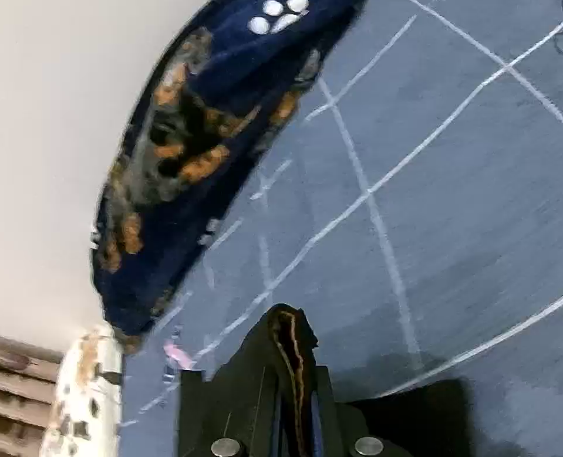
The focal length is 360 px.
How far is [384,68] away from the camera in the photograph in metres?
0.264

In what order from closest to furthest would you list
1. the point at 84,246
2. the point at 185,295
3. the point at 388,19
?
the point at 388,19 < the point at 185,295 < the point at 84,246

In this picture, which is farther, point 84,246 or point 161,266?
point 84,246

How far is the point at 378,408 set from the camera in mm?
157

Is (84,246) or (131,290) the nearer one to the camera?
(131,290)

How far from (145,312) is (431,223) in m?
0.542

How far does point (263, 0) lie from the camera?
0.370m

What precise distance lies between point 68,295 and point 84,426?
0.359m

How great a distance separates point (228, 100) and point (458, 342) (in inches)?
12.93

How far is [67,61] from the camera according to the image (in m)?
0.449

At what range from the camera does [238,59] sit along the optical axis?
0.358 metres

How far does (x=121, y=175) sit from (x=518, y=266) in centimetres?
57.4

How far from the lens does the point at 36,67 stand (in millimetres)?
441

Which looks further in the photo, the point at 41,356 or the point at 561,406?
the point at 41,356

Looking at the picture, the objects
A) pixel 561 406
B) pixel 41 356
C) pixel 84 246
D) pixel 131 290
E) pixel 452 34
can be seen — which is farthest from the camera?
pixel 41 356

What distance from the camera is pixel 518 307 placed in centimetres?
12.3

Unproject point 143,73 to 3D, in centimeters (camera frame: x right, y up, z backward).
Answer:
(-20.7, 24.2, -48.8)

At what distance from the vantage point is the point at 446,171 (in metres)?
0.182

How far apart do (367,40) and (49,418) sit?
4.047 ft

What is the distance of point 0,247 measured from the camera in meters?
0.709

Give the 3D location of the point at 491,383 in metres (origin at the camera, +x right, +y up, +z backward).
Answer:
(0.086, -0.061, -0.120)

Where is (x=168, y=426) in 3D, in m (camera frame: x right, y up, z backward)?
(-0.158, -0.263, -0.421)

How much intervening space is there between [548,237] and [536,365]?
0.173ft
